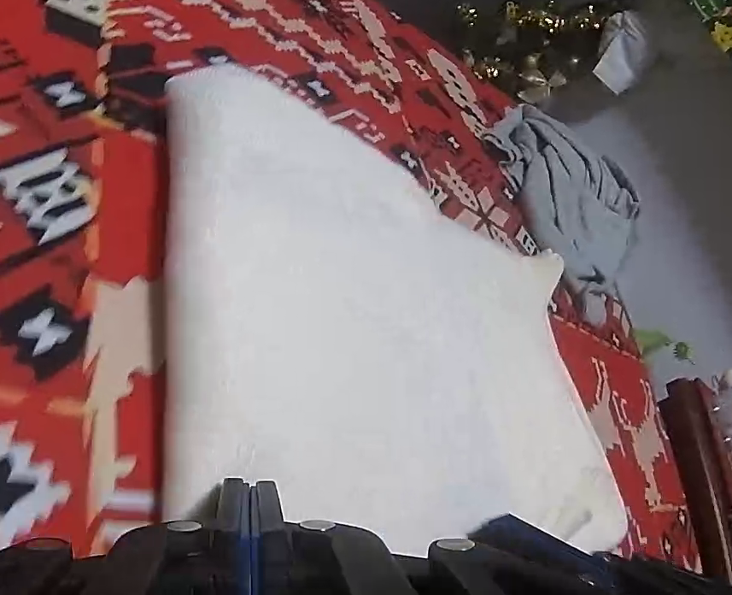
pixel (21, 120) depth beyond pixel (363, 589) = 12 cm.
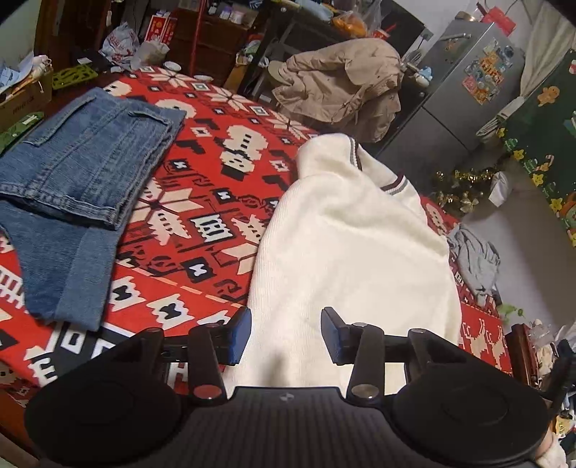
pixel (268, 278) depth beyond pixel (244, 373) = 6 cm.
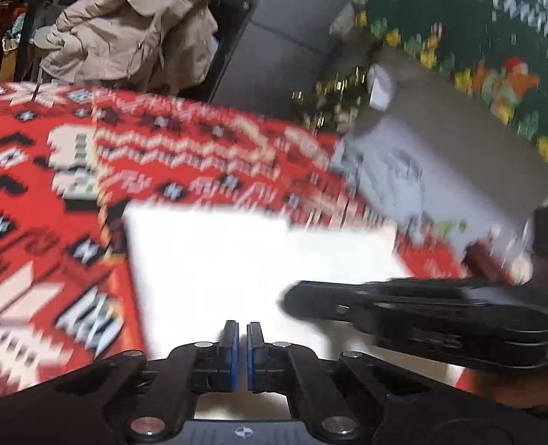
pixel (498, 256) depth beyond pixel (18, 339) = 56 cm.
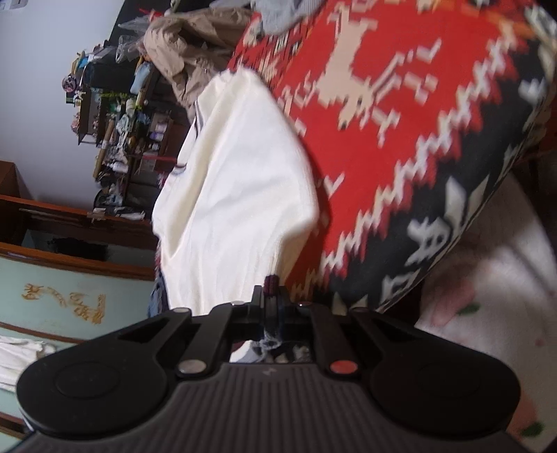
pixel (294, 43) depth beyond pixel (335, 141) = 6 cm.
